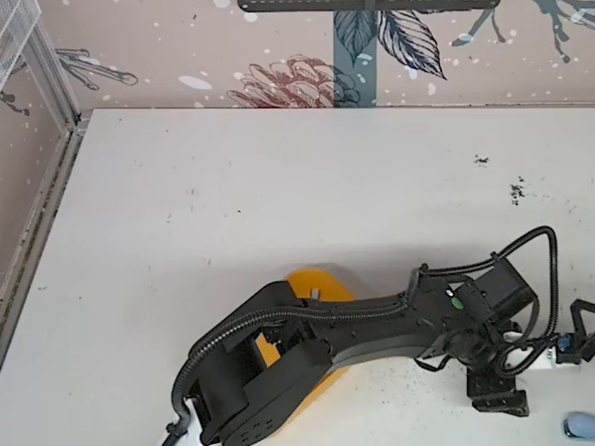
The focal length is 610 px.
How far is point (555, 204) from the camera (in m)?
1.09
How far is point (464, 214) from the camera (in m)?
1.09
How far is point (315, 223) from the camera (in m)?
1.07
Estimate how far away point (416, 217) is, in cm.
108.1
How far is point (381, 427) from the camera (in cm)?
85.1
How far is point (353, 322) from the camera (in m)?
0.57
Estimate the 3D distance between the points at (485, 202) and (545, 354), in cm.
39.7
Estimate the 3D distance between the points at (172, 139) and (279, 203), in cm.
27.5
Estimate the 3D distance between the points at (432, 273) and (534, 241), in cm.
13.0
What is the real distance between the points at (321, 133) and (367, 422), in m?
0.56
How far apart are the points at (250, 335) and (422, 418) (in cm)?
42.6
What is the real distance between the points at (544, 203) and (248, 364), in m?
0.72
